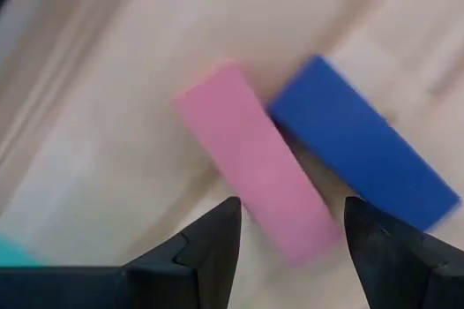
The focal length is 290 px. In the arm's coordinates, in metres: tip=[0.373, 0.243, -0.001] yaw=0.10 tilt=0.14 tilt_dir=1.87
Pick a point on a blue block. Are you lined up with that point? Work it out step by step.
Blue block: at (361, 154)
Going straight down, the gripper lands at: (296, 211)
Gap right in the picture ≈ 0.021 m
Gap up in the picture ≈ 0.024 m
Picture right, in the arm's axes = (cos(yaw), sin(yaw)) = (cos(0.10), sin(0.10)) = (0.995, 0.100)
Picture up, in the arm's axes = (-sin(yaw), cos(yaw)) = (-0.100, 0.995)
Move = gap right × picture right + gap up × picture up = 0.021 × (0.995, 0.100) + 0.024 × (-0.100, 0.995) = (0.018, 0.026) m
Target = tip + move = (0.373, 0.243) + (0.018, 0.026) = (0.391, 0.269) m
Length of the move = √(0.018² + 0.026²) = 0.032 m
Lined up (within 0.02 m)? 0.032 ≥ 0.02, so no
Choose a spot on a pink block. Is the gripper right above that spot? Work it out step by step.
Pink block: at (250, 159)
Going straight down, the gripper lands at: (296, 211)
Gap right in the picture ≈ -0.016 m
Gap up in the picture ≈ 0.023 m
Picture right, in the arm's axes = (cos(yaw), sin(yaw)) = (cos(0.10), sin(0.10)) = (0.995, 0.100)
Picture up, in the arm's axes = (-sin(yaw), cos(yaw)) = (-0.100, 0.995)
Move = gap right × picture right + gap up × picture up = -0.016 × (0.995, 0.100) + 0.023 × (-0.100, 0.995) = (-0.018, 0.021) m
Target = tip + move = (0.373, 0.243) + (-0.018, 0.021) = (0.355, 0.264) m
Length of the move = √((-0.018)² + 0.021²) = 0.028 m
Lined up (within 0.02 m)? 0.028 ≥ 0.02, so no
